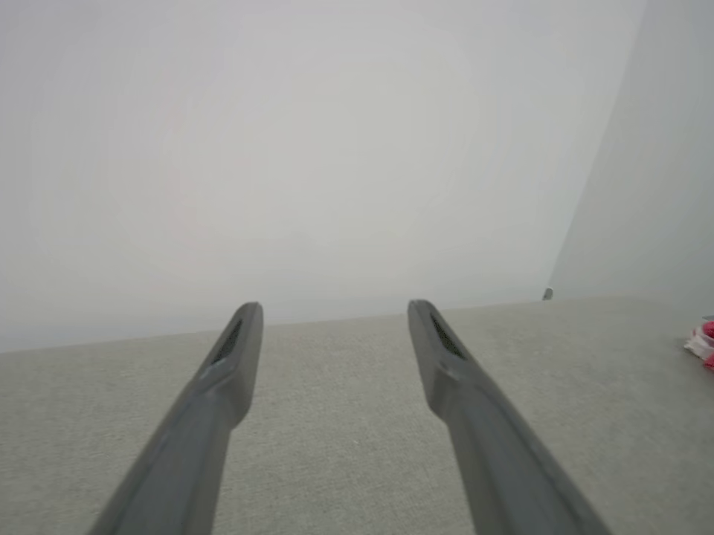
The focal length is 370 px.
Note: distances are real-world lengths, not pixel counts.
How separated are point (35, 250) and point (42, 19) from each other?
0.262 m

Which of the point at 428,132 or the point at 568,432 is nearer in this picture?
the point at 568,432

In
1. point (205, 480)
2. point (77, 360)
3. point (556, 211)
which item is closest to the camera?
point (205, 480)

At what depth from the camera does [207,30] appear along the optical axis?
38.5cm

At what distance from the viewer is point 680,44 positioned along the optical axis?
24.38 inches

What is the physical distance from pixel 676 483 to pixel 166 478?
1.194 ft

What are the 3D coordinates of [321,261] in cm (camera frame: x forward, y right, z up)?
(57.6, -5.6, 1.0)

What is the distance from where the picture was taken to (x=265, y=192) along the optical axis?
500mm

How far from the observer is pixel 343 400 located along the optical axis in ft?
1.034

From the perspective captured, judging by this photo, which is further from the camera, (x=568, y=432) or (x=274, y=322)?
(x=274, y=322)

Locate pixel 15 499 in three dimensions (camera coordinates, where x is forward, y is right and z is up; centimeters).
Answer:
(21.2, -21.6, -14.8)

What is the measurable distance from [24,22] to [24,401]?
0.362 m

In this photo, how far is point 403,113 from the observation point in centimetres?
51.9

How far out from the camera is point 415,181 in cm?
57.7

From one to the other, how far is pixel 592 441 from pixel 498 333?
15.5 cm

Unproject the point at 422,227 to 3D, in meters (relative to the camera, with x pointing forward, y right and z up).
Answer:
(0.617, 0.109, 0.068)

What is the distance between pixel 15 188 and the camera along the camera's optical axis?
1.279ft

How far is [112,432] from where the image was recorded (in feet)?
0.868

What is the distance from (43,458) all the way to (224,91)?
39.7 cm

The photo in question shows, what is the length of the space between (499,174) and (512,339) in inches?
12.60

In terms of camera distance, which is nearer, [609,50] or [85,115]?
[85,115]

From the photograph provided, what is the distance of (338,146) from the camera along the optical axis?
1.667ft

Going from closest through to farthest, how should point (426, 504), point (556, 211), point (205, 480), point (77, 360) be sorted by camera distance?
point (205, 480)
point (426, 504)
point (77, 360)
point (556, 211)
